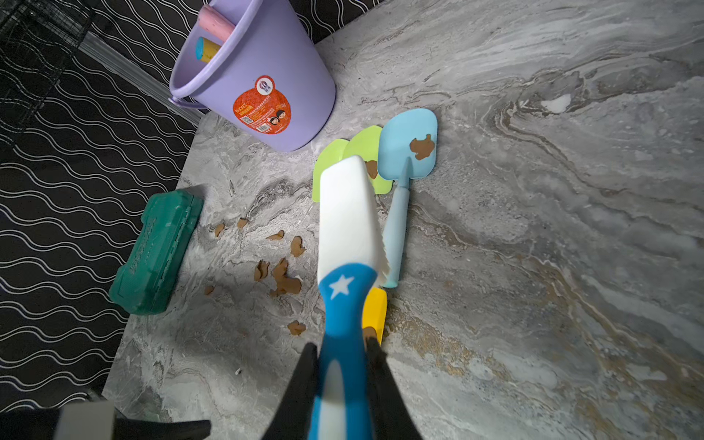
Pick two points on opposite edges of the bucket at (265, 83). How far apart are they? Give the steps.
Actual span ≈ 24.7 cm
Edge pixels: (190, 33), (334, 98)
Apparent span = √((334 − 190)² + (98 − 33)²) = 158 px
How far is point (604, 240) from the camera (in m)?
0.184
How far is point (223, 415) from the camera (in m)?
0.326
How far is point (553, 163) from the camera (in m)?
0.219
